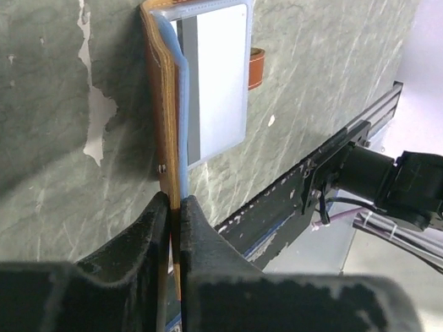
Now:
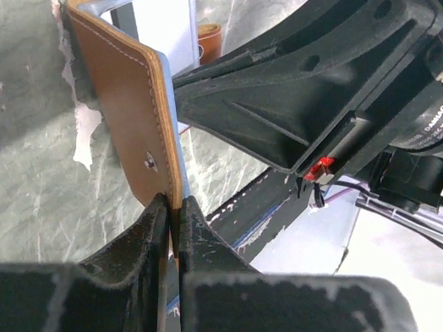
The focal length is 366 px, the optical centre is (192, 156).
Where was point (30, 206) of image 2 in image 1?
[33, 202]
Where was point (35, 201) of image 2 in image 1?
[39, 196]
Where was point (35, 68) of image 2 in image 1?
[50, 42]
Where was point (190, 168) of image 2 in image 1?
[202, 173]
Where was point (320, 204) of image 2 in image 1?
[325, 221]
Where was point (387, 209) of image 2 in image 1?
[385, 230]
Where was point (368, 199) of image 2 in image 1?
[365, 221]
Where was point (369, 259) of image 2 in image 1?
hidden
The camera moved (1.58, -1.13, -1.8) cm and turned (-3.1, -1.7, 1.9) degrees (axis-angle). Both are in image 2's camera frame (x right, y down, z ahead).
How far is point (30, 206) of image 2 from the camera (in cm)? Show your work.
Match in image 1: (33, 202)
Lens distortion: small
Without the rotation = (33, 202) rotated by (3.1, 1.7, -1.9) degrees = (48, 187)
Disparity in y = 187 - 206 = -19 px
Pixels from centre = 187 - 156 = 31 px
Depth = (focal length · move down - pixels from centre · move ahead) / disparity = (366 · (-1.13) - 31 · (-1.8)) / (-19) = (-413.58 - (-55.8)) / (-19) = -357.78 / (-19) = 18.8 cm
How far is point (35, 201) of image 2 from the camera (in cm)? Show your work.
Match in image 1: (39, 196)
Lens distortion: small
Without the rotation = (39, 196) rotated by (3.1, 1.7, -1.9) degrees = (53, 180)
Disparity in y = 180 - 201 = -21 px
Pixels from centre = 180 - 156 = 24 px
Depth = (focal length · move down - pixels from centre · move ahead) / disparity = (366 · (-1.13) - 24 · (-1.8)) / (-21) = (-413.58 - (-43.2)) / (-21) = -370.38 / (-21) = 17.6 cm
